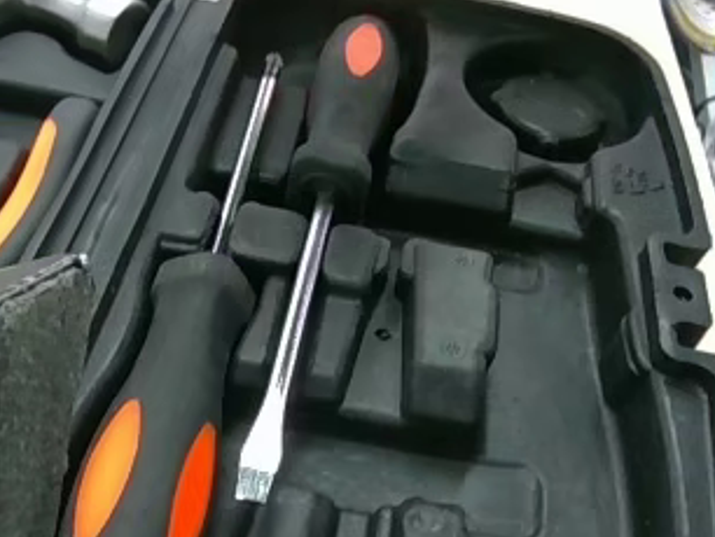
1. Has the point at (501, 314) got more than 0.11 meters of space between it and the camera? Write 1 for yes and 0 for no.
1
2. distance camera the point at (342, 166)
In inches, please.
9.3 inches
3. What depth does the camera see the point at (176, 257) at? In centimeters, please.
21.6 centimeters
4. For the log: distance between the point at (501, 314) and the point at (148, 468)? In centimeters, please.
11.0 centimeters
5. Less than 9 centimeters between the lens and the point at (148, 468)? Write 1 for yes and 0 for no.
0
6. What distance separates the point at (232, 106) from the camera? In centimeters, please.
26.8 centimeters
